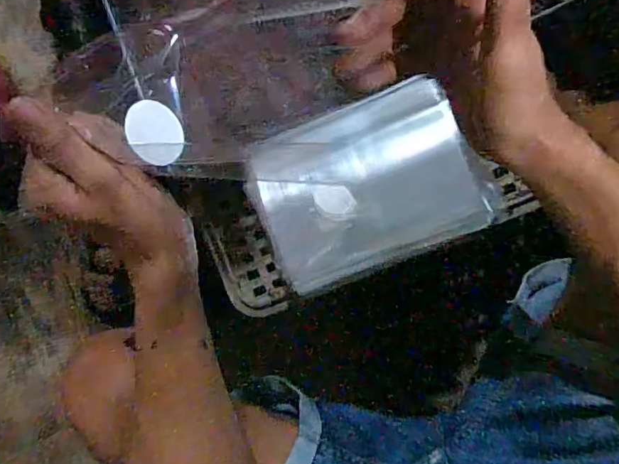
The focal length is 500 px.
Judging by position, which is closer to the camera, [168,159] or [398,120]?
[168,159]

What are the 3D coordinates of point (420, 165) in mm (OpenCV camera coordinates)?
(109, -65, 492)

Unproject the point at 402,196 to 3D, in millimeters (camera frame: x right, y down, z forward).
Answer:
(93, -36, 501)

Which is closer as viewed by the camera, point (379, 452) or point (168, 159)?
point (168, 159)

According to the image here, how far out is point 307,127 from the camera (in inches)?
20.88

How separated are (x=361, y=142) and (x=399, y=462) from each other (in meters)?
0.31

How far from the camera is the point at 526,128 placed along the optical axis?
277 mm

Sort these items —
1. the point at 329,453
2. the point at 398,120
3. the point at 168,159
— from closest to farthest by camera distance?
the point at 168,159 → the point at 329,453 → the point at 398,120

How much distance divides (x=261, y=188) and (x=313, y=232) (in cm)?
7.2

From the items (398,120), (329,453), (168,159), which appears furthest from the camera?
(398,120)

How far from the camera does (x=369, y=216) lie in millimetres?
507

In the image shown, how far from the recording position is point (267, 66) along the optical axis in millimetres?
556

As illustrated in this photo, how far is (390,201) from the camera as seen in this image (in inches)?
19.82

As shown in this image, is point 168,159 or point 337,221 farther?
point 337,221

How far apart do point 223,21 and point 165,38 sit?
6.7 cm

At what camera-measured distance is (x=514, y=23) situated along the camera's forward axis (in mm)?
237

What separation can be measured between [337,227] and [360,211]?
29 millimetres

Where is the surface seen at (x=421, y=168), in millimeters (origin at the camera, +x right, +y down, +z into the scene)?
(110, -63, 492)

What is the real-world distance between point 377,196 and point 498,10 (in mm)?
276

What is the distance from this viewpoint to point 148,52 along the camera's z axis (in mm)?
520

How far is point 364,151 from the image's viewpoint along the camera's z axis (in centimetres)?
50.5

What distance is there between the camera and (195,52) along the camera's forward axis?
1.765 feet

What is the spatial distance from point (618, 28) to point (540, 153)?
10.02 inches
